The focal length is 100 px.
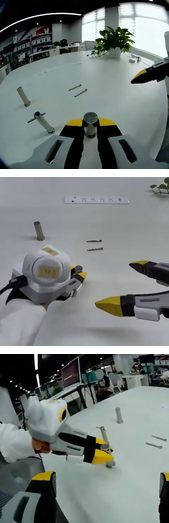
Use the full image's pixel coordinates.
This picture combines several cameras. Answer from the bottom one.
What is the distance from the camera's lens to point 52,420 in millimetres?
150

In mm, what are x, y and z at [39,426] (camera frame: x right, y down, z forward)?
(-76, -18, 149)

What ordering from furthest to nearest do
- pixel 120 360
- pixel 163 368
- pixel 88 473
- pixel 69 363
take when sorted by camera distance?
pixel 120 360, pixel 163 368, pixel 69 363, pixel 88 473

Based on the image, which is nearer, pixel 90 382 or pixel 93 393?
pixel 90 382

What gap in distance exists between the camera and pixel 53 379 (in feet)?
14.703

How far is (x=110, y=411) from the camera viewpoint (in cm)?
50.8

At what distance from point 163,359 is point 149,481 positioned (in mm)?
5833

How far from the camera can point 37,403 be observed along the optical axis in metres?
0.131

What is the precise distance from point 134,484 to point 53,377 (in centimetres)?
581.9

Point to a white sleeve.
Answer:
[6, 440]

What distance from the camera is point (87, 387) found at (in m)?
1.977

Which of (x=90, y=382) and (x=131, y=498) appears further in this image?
(x=90, y=382)

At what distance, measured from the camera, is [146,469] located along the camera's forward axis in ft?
0.582

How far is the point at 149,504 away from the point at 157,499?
0.059 feet

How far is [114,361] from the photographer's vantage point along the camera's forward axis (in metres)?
4.292

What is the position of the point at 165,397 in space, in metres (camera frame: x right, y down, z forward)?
(0.545, -0.281, 0.438)

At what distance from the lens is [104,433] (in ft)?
0.895

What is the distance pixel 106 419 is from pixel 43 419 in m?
0.351
